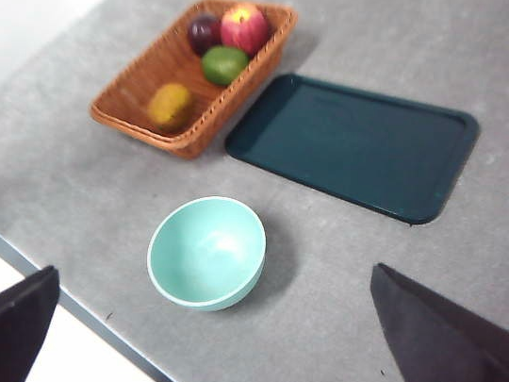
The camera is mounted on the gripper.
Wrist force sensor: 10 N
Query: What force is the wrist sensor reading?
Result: 10 N
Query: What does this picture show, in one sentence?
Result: It shows a robot gripper's view of a grey table with a light green bowl, a dark tray and a basket of fruit.
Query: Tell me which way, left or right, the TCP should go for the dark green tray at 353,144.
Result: right
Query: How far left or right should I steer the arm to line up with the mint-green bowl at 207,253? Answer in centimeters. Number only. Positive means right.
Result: -0.8
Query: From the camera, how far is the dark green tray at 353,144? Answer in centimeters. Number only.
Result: 51.2
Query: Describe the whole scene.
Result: A grey tabletop holds an empty mint-green bowl, a flat dark teal tray and a brown basket with several fruits in it. Two dark gripper fingers show at the left and right edges of the photo.
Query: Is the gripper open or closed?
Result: The gripper is open.
